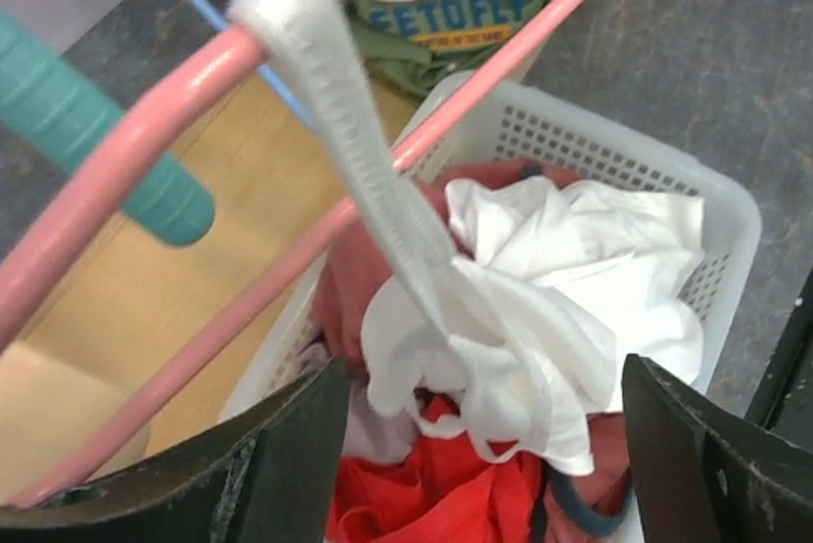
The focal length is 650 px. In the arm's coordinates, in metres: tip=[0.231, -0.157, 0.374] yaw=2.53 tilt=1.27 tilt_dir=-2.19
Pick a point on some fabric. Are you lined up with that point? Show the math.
Fabric: at (445, 513)
Going straight down, the gripper lands at: (478, 488)
Gap right in the image ≈ -0.019 m
Gap up in the image ≈ -0.015 m
Image right, in the arm's axes = (cos(yaw), sin(yaw)) = (cos(2.53), sin(2.53)) = (-0.819, 0.574)
Image up, in the arm's axes = (-sin(yaw), cos(yaw)) = (-0.574, -0.819)
Move = gap right · image right + gap up · image up = -0.019 · (-0.819, 0.574) + (-0.015) · (-0.574, -0.819) = (0.024, 0.001) m
Target = tip + move = (0.231, -0.157) + (0.024, 0.001) = (0.255, -0.156) m
Distance to move = √(0.024² + 0.001²) = 0.024 m
Lined up (within 0.02 m)? 0.024 ≥ 0.02, so no
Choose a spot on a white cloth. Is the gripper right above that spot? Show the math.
White cloth: at (578, 269)
Going straight down, the gripper lands at: (478, 488)
Gap right in the image ≈ 0.062 m
Gap up in the image ≈ 0.131 m
Image right, in the arm's axes = (cos(yaw), sin(yaw)) = (cos(2.53), sin(2.53)) = (-0.819, 0.574)
Image up, in the arm's axes = (-sin(yaw), cos(yaw)) = (-0.574, -0.819)
Move = gap right · image right + gap up · image up = 0.062 · (-0.819, 0.574) + 0.131 · (-0.574, -0.819) = (-0.126, -0.072) m
Target = tip + move = (0.231, -0.157) + (-0.126, -0.072) = (0.105, -0.229) m
Distance to move = √((-0.126)² + (-0.072)²) = 0.145 m
Lined up (within 0.02 m)? 0.145 ≥ 0.02, so no
